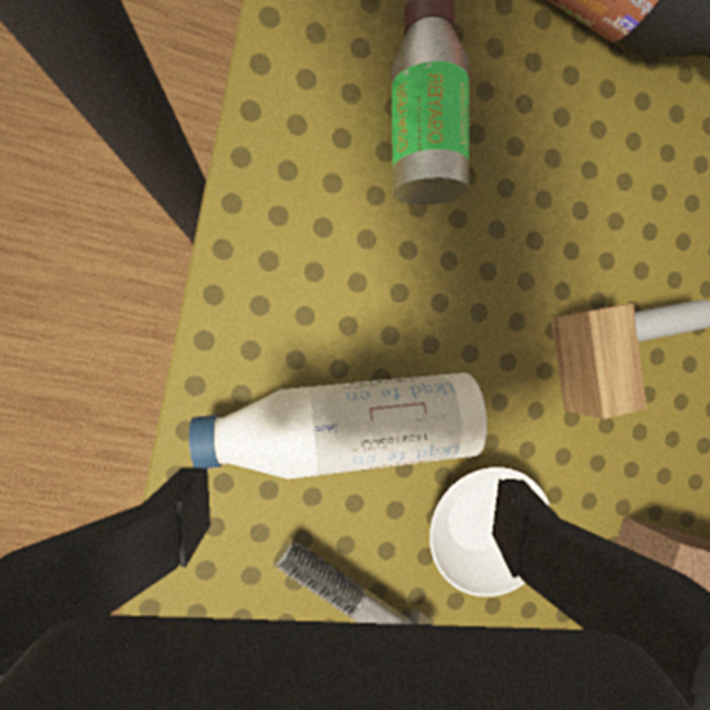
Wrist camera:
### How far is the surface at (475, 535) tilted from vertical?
Approx. 90 degrees.

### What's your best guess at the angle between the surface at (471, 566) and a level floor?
Approx. 45 degrees.

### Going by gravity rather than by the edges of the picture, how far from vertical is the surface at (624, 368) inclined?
Approx. 90 degrees.

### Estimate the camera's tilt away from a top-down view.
Approx. 9 degrees.

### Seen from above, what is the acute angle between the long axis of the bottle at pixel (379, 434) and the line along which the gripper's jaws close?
Approx. 7 degrees.

